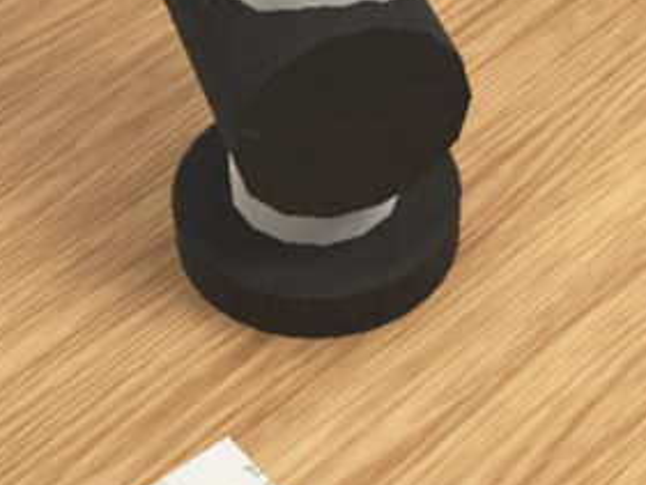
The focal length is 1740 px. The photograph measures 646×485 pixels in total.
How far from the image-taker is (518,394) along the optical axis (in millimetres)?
736

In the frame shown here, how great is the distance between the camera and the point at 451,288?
0.777 m

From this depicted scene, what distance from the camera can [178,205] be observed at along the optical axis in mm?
768

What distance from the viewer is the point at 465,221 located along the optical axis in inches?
31.64

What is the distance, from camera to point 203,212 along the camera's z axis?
763mm

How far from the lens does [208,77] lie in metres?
0.688

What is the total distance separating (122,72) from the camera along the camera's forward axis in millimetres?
879

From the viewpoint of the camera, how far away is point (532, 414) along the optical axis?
729 millimetres

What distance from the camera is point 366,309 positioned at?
744 mm
